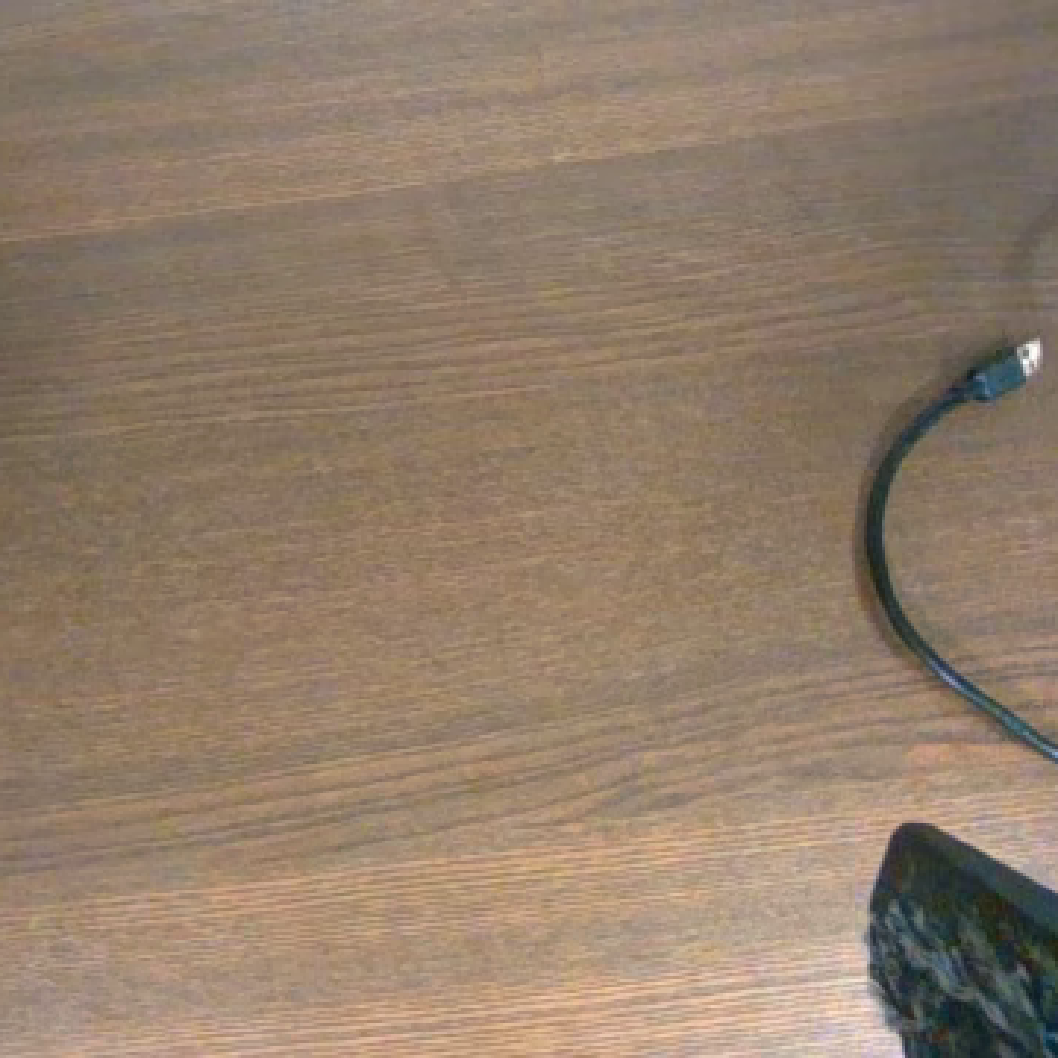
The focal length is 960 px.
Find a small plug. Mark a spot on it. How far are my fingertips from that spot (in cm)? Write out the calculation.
Where the fingertips would meet: pixel (424, 868), depth ≈ 9.5 cm
Small plug: pixel (1003, 371), depth ≈ 37.3 cm
Ahead = object depth - fingertip depth = 37.3 - 9.5 = 27.8 cm
Right of the fingertips ≈ 22.5 cm
Down from the fingertips ≈ -9.6 cm
Distance = sqrt(ahead^2 + right^2 + down^2) = sqrt(27.8^2 + 22.5^2 + (-9.6)^2) = 37.0 cm
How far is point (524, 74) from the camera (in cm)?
44.0
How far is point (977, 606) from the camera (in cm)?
35.8
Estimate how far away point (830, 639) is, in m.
0.358
